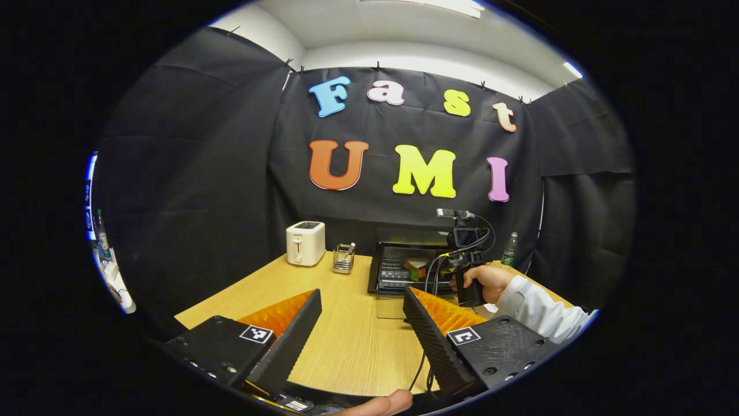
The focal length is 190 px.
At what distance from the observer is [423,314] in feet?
0.33

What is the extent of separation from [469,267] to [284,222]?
90.6 centimetres

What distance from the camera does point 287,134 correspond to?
0.85 metres

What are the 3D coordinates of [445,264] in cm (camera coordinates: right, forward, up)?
(16.4, 34.5, -12.2)

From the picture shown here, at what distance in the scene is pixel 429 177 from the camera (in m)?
0.87

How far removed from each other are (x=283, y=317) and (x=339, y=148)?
922mm

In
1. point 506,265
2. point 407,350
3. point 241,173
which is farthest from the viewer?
point 241,173

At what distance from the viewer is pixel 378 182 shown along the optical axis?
876mm

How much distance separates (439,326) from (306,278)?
54.7 centimetres

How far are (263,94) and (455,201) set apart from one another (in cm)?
121.5

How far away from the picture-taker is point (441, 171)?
86.5 cm

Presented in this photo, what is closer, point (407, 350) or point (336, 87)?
point (407, 350)

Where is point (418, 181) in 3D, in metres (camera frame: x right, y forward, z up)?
(0.254, 0.867, 0.171)

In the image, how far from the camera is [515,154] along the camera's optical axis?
2.533 ft

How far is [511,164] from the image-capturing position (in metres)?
0.79

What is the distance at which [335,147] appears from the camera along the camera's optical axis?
88.2 centimetres

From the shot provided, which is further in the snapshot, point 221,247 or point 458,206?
point 458,206

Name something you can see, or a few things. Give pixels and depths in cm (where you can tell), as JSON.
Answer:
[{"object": "plastic bottle", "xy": [508, 249], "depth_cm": 55.5}, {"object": "worktop", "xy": [346, 346], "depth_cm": 26.2}, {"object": "small wire basket", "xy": [343, 258]}, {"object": "white toaster", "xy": [305, 242], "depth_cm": 61.8}, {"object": "white sleeve", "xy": [537, 315]}, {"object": "oven", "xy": [399, 271], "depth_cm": 56.1}]
